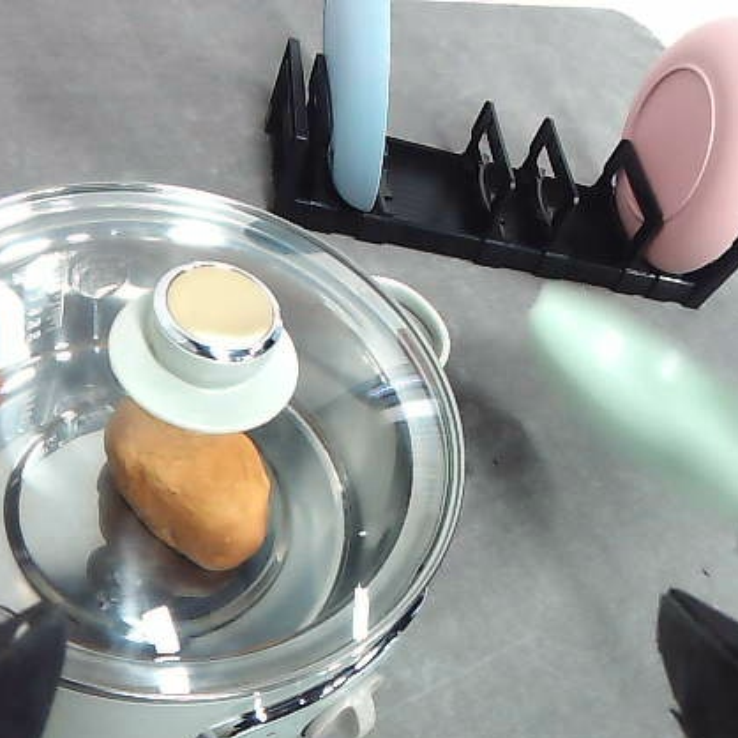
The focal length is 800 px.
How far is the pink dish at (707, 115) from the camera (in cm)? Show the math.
Real size ~ 17.2 cm
Edges: (688, 34), (726, 250)
Size in the image = sqrt((726 - 688)**2 + (250 - 34)**2) = 219 px
Depth = focal length * real size / size in the image = 800 * 17.2 / 219 = 62.8 cm
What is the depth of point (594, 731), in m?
0.465
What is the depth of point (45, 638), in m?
0.105
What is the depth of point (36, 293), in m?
0.374
